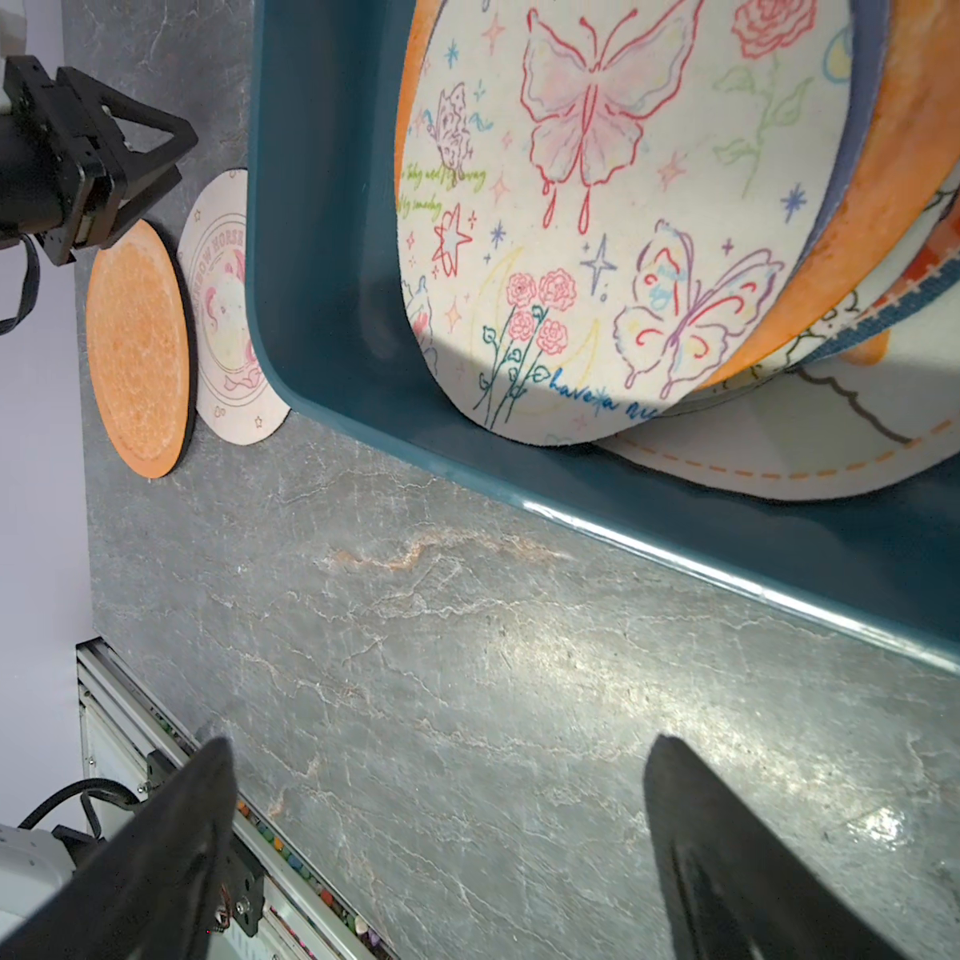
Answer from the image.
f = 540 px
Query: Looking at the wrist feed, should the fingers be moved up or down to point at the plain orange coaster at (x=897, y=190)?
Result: Up.
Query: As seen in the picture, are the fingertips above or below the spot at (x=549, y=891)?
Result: Above.
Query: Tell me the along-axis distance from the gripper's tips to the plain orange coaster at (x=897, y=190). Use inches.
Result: 3.9 in.
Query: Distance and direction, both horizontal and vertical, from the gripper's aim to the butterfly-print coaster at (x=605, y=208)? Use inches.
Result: 2.2 in to the right, then 3.2 in up.
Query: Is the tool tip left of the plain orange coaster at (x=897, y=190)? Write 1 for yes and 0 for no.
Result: 1
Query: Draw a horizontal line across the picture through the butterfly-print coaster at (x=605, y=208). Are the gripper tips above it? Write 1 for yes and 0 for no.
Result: 0.
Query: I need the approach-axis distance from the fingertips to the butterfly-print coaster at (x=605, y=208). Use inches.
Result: 5.6 in.
